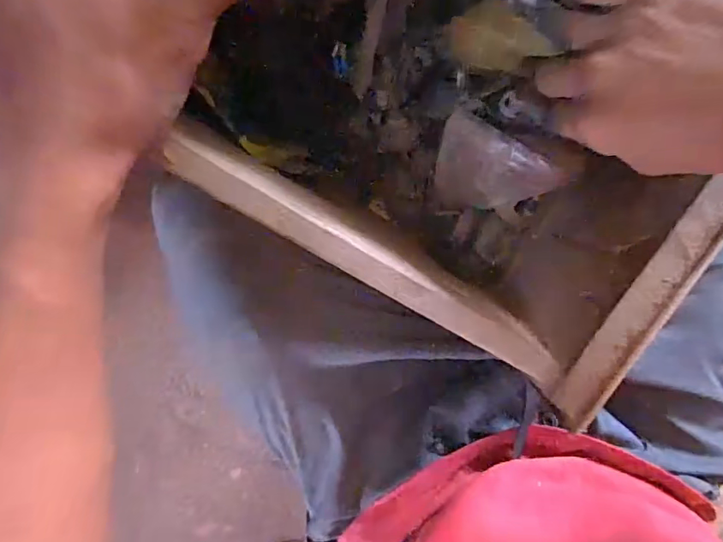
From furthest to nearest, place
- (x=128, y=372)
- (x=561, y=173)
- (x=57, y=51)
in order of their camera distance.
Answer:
(x=128, y=372) > (x=561, y=173) > (x=57, y=51)

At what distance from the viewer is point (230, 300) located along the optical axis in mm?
388

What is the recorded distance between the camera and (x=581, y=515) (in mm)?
345

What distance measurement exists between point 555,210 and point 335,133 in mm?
162

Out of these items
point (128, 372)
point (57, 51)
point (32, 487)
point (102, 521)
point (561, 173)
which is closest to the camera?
point (57, 51)

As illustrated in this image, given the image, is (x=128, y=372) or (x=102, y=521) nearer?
(x=102, y=521)

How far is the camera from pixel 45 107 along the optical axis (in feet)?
0.639

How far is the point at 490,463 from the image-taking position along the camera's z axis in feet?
1.280

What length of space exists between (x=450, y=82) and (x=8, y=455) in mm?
308

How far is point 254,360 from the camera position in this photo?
395mm

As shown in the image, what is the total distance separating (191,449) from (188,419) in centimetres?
4.7

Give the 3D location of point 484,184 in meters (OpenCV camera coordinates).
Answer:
(0.090, -0.063, 0.349)

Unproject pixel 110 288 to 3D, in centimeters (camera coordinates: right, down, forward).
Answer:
(-34.4, 2.2, 72.3)

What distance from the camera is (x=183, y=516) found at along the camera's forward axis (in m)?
0.809

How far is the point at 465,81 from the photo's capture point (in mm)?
329

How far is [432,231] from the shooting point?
0.367m

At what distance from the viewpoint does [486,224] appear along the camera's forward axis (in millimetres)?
355

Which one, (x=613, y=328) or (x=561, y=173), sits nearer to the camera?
(x=613, y=328)

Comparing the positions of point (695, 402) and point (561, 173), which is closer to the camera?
point (561, 173)

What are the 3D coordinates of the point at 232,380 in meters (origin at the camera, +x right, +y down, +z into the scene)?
(-0.101, 0.087, 0.413)

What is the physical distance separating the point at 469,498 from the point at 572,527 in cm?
7.3

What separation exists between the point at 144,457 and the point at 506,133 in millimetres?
715
